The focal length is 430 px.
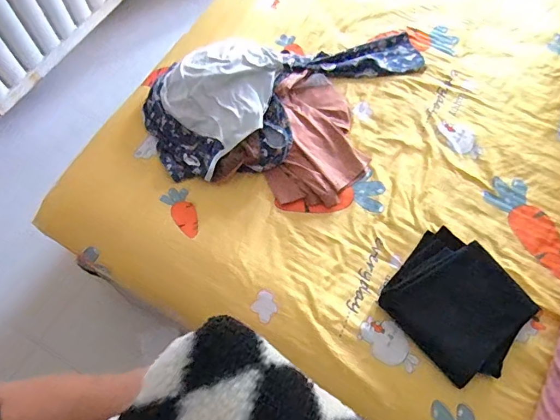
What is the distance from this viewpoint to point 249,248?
3.302 feet

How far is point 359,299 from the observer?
0.962 m

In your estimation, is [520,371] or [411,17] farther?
[411,17]

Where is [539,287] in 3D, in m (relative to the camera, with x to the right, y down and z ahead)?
(0.598, 0.179, 0.987)

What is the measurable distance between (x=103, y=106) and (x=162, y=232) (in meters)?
1.280

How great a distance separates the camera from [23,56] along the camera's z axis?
172.3 cm

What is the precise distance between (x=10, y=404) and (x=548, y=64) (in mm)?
1525

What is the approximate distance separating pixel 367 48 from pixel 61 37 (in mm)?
1327

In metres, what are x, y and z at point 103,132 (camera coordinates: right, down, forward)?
(-0.475, -0.208, 1.152)

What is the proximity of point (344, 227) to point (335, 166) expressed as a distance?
166 mm

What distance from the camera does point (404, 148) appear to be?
3.802 feet

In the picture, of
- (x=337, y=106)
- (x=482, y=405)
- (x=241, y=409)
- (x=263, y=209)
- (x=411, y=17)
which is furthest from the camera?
(x=411, y=17)

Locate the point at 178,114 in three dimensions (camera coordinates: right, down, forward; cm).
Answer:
(-26.0, -24.6, 109.9)

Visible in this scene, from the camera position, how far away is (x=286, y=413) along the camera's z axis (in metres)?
0.235

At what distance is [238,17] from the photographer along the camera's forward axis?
4.376 ft

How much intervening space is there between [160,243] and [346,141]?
0.545 metres

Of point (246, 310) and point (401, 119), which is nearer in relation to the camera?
point (246, 310)

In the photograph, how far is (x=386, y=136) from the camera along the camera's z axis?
117.2cm

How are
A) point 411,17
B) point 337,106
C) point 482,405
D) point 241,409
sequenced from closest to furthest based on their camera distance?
1. point 241,409
2. point 482,405
3. point 337,106
4. point 411,17

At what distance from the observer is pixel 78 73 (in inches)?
75.68

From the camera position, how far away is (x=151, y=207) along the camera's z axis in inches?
40.90

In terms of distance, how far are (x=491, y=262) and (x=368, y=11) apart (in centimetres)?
89.7

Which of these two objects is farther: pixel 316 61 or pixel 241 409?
pixel 316 61
